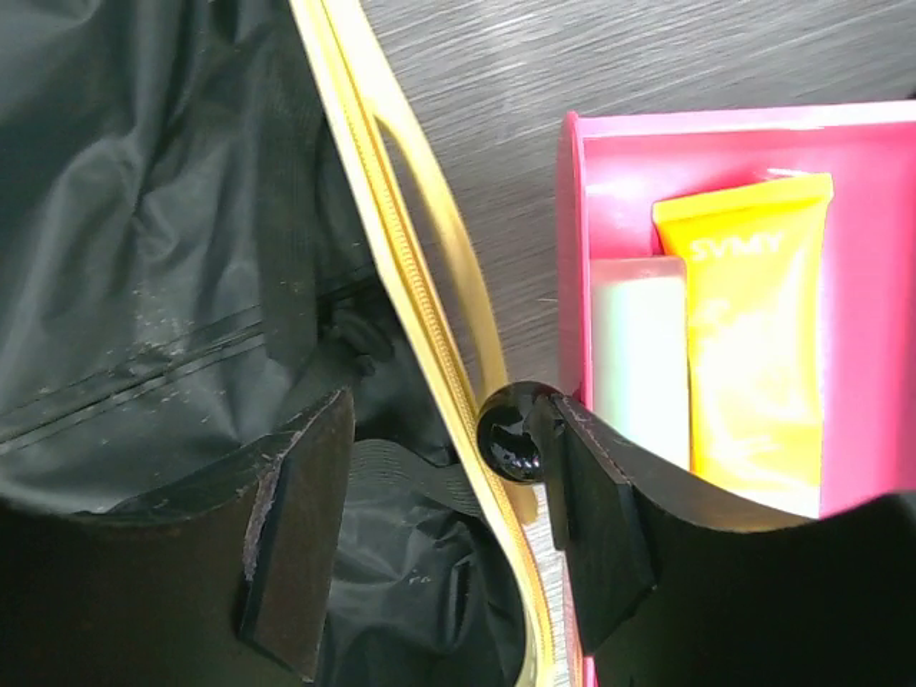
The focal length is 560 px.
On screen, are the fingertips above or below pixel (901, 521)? above
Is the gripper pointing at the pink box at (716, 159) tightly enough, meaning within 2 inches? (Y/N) N
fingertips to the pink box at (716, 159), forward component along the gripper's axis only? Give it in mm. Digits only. 60
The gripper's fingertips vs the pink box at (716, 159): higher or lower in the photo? lower
